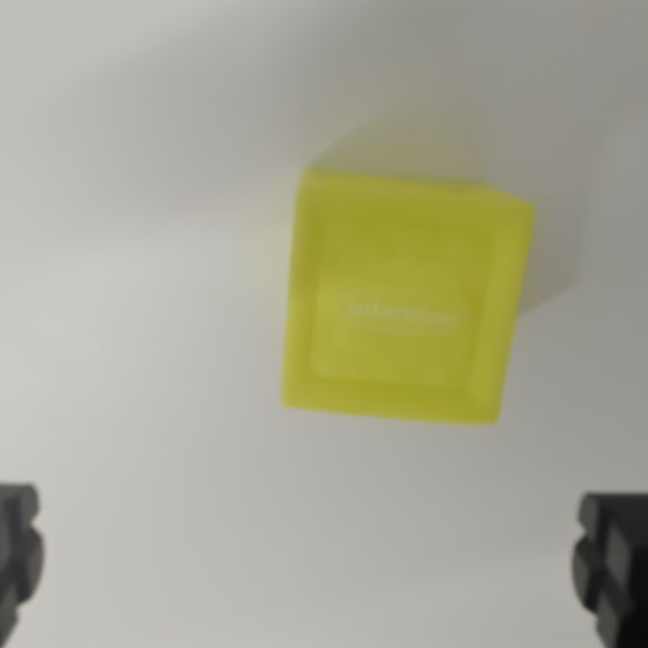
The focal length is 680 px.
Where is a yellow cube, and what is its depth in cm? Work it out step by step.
Location: (407, 282)
Endpoints: (290, 288), (516, 309)
Size in the image = √((516 − 290)² + (309 − 288)²) = 227 px
Physical size ≈ 5.2 cm
Distance = focal length × physical size ÷ size in the image = 680 × 5.2 ÷ 227 = 15.6 cm
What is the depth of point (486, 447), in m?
0.229
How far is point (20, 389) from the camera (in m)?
0.222
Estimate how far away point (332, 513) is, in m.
0.236
